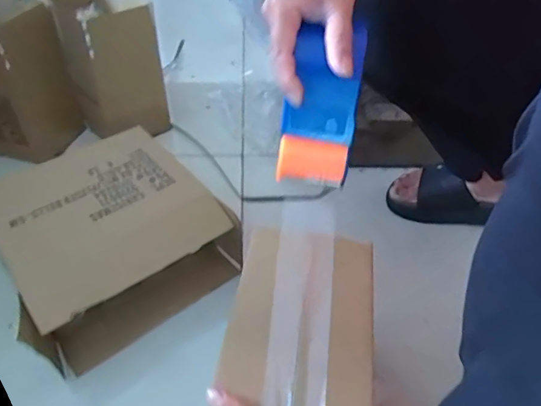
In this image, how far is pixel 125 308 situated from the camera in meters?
0.536

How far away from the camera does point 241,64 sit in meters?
0.995

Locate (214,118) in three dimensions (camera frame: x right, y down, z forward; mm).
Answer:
(-111, -169, 882)

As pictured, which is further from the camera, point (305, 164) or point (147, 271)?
point (147, 271)

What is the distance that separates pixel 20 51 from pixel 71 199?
307 mm

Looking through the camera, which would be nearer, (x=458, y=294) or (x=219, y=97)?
(x=458, y=294)

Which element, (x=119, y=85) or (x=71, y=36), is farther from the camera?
(x=119, y=85)

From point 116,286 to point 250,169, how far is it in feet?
1.151

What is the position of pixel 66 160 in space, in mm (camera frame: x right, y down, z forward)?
(-268, -55, 577)

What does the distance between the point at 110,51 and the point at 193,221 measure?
1.121 feet

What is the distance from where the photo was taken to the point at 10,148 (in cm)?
74.2

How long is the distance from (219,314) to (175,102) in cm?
47.4

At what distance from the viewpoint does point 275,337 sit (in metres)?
0.350

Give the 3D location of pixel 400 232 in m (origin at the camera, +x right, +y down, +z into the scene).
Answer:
(0.220, 0.051, 0.749)

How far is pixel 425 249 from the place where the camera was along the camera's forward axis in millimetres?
733

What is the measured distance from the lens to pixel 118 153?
0.601m

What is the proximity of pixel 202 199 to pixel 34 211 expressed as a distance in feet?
0.642

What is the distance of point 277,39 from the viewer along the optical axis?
0.339m

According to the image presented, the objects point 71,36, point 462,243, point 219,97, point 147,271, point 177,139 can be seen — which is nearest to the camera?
point 147,271

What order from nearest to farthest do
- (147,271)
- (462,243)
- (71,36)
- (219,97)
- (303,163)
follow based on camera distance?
(303,163) → (147,271) → (71,36) → (462,243) → (219,97)

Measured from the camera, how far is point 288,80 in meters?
0.347

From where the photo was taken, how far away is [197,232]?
529mm

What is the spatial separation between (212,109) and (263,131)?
0.149 meters
